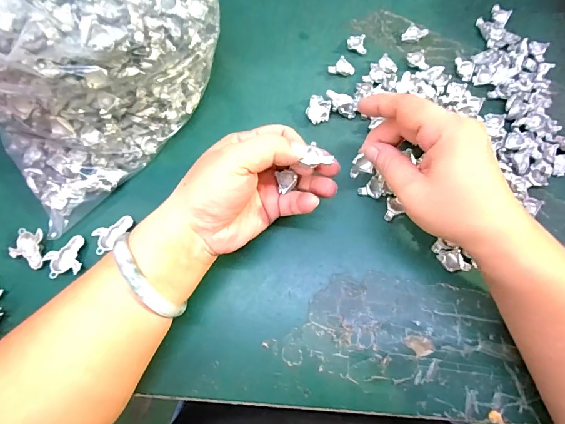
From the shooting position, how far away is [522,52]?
30.9cm

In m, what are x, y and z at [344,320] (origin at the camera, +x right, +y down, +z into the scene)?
(0.048, 0.083, 0.268)

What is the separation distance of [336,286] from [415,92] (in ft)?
0.613

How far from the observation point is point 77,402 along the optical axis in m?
0.216

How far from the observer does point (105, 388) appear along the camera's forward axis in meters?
0.226

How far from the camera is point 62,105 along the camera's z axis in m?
0.275

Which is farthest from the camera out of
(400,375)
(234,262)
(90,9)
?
(234,262)

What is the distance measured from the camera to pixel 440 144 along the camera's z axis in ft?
0.665

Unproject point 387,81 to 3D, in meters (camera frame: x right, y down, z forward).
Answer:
(0.098, -0.120, 0.320)

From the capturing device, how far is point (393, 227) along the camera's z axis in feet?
0.936

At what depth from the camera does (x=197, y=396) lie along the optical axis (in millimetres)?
261

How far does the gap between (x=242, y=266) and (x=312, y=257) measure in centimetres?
5.7

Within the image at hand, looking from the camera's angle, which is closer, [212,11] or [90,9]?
[90,9]

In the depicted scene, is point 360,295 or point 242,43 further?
point 242,43

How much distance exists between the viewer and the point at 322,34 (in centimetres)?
35.5

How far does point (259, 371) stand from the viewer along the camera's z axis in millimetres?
263

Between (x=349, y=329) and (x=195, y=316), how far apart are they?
0.119m

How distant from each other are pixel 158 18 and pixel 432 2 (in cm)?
28.3

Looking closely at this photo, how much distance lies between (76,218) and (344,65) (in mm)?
275

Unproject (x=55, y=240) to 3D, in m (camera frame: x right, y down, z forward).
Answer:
(-0.188, 0.024, 0.304)

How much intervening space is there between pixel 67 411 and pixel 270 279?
0.150m

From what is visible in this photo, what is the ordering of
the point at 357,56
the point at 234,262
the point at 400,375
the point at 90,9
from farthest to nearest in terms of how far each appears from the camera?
the point at 357,56 > the point at 234,262 > the point at 400,375 > the point at 90,9

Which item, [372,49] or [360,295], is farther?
[372,49]
